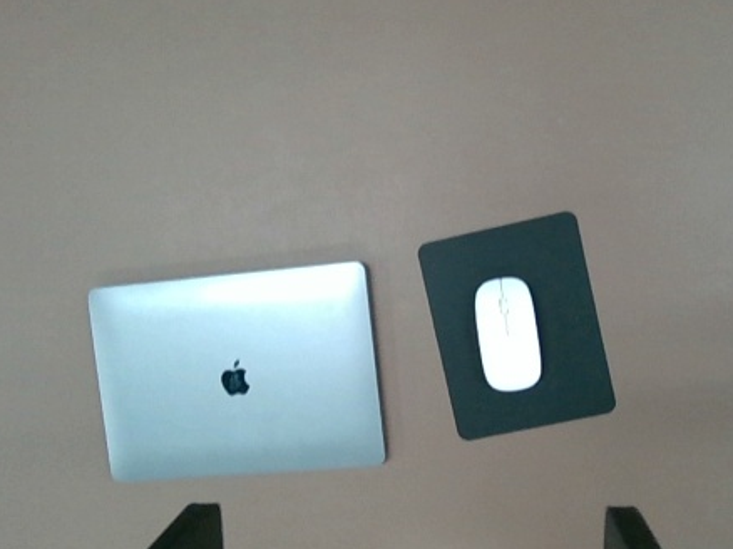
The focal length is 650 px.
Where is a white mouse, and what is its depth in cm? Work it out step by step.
Pixel: (506, 322)
Opposite edges: (500, 279), (515, 390)
Span in the image = √((515 - 500)² + (390 - 279)²) = 112 px
Actual span ≈ 11.2 cm
Distance from the camera = focal length × actual span / span in the image = 650 × 11.2 / 112 = 65.0 cm
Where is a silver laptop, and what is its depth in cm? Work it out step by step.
Pixel: (238, 372)
Opposite edges: (101, 390), (374, 362)
Span in the image = √((374 - 101)² + (390 - 362)²) = 274 px
Actual span ≈ 30.2 cm
Distance from the camera = focal length × actual span / span in the image = 650 × 30.2 / 274 = 71.6 cm
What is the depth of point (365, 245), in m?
0.67
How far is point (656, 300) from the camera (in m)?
0.65
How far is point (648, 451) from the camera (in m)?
0.66
